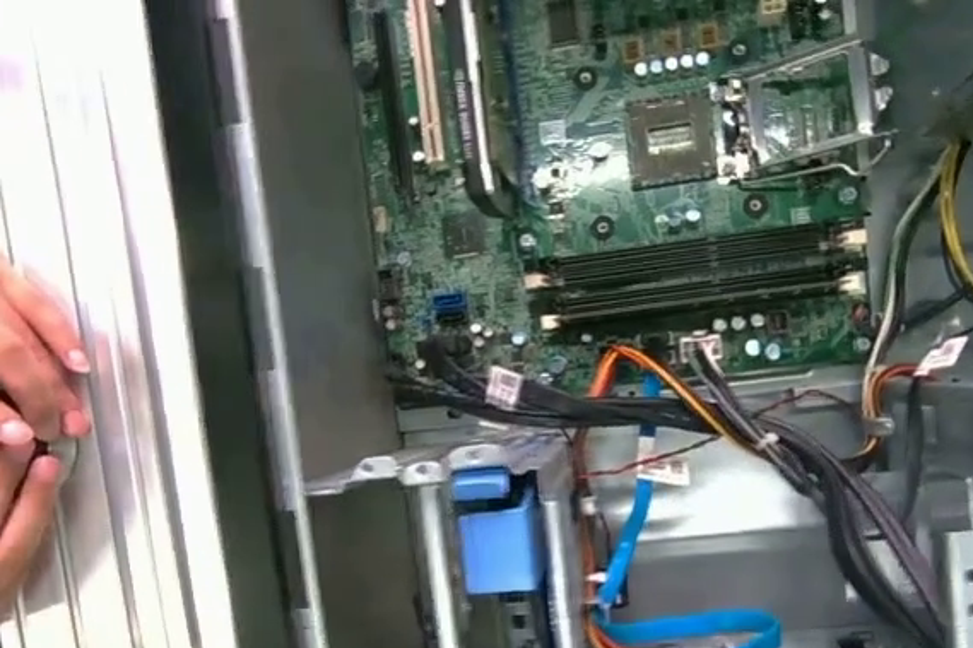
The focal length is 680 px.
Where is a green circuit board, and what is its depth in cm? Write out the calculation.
Position in the image: (602, 111)
Edges: (370, 195), (864, 195)
Size in the image = 864 - 370 = 494 px
Physical size: about 24.7 cm
Depth = focal length * physical size / size in the image = 680 * 24.7 / 494 = 34.0 cm
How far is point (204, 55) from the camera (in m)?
0.201
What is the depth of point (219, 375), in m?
0.206
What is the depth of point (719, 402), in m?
0.289
